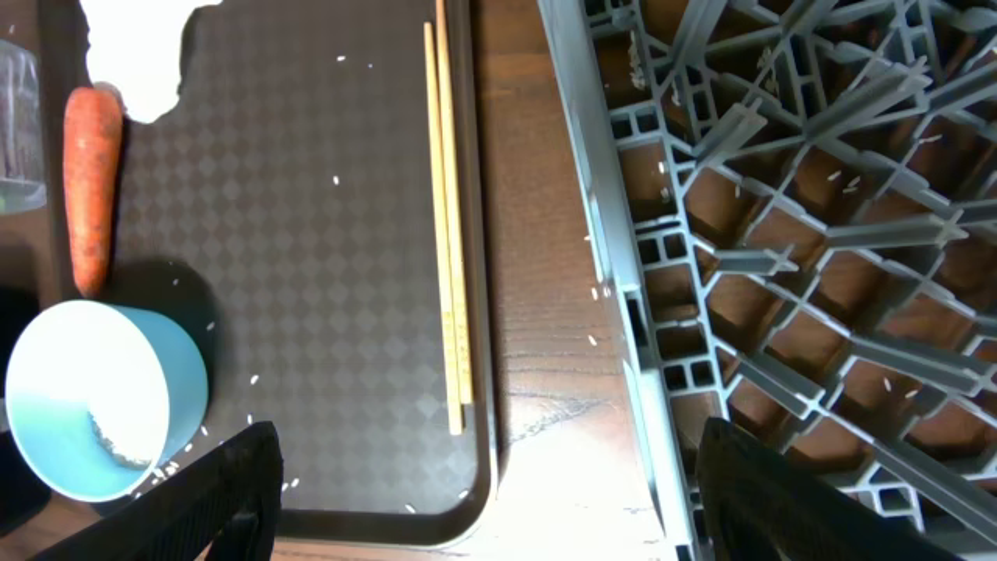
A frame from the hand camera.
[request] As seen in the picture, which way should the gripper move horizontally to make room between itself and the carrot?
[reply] right
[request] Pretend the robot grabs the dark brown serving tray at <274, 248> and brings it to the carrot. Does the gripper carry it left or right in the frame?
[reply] left
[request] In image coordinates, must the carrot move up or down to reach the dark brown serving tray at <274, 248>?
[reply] down
